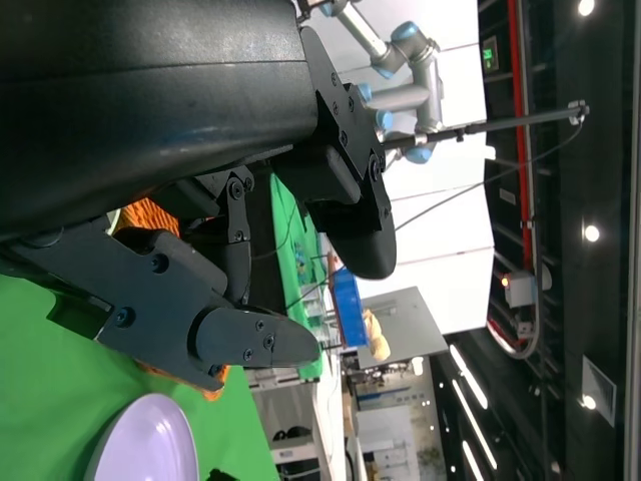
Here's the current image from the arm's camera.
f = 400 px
Q: Where along the depth axis is pixel 451,97, counting from the camera? Answer in m. Digits only.
A: 1.97
Q: What's the camera's distance to pixel 586,73? Answer in m. Digits only.
A: 2.88
Q: what is distance of pixel 334,448 to the camera
Answer in m. Digits only.
A: 1.48
Q: From the viewpoint of this shot, is pixel 561,434 under 8 m away? Answer yes or no.
A: Yes
Q: Pixel 463,388: less than 10 m from camera? Answer yes or no.
A: Yes
Q: What's the camera depth reading for pixel 471,430? Answer in m. Digits only.
A: 5.50
